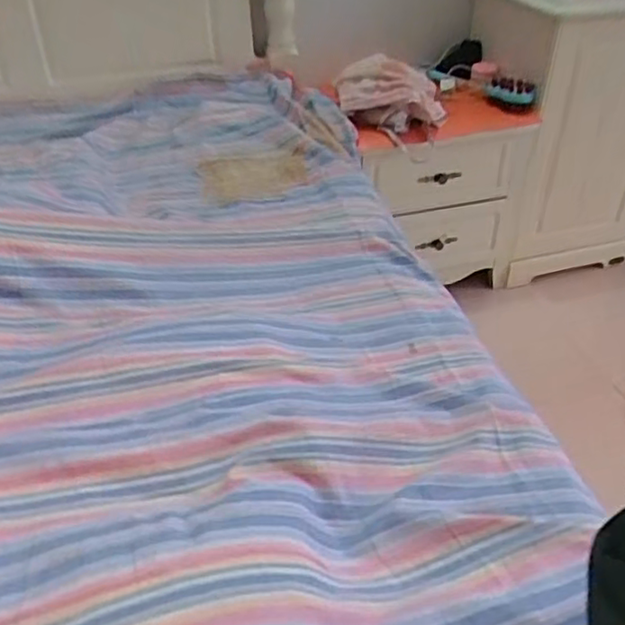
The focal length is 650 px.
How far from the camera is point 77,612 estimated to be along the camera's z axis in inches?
19.55

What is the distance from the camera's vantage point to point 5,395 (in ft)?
2.34

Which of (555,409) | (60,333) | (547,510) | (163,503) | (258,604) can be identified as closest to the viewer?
(258,604)

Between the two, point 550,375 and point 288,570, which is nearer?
point 288,570

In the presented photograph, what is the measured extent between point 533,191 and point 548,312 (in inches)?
13.99

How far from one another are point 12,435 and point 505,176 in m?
1.35

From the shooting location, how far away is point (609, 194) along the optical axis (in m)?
1.83

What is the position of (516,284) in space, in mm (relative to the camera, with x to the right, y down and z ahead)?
(589, -82, 1864)

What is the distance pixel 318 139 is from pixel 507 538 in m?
0.99

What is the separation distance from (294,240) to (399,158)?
52.5 centimetres

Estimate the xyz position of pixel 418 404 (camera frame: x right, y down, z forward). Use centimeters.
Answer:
(12.8, 11.1, 78.0)

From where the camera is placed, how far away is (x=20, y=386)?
0.73 metres

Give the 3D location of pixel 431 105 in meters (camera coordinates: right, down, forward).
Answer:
(0.278, -0.482, 1.505)

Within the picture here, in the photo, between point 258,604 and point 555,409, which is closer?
point 258,604

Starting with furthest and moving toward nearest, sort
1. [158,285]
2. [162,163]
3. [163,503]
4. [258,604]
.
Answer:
1. [162,163]
2. [158,285]
3. [163,503]
4. [258,604]

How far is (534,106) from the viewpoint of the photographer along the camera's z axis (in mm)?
1570

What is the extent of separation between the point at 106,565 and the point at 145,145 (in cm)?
105.9

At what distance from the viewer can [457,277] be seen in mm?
1763

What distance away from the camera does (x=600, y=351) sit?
5.866 feet

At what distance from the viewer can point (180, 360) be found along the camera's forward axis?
774 millimetres

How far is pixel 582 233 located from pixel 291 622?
1648 mm

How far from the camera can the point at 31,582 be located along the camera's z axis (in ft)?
1.72
